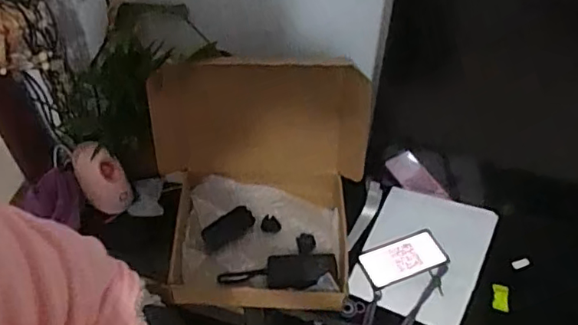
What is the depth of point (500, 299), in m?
1.03
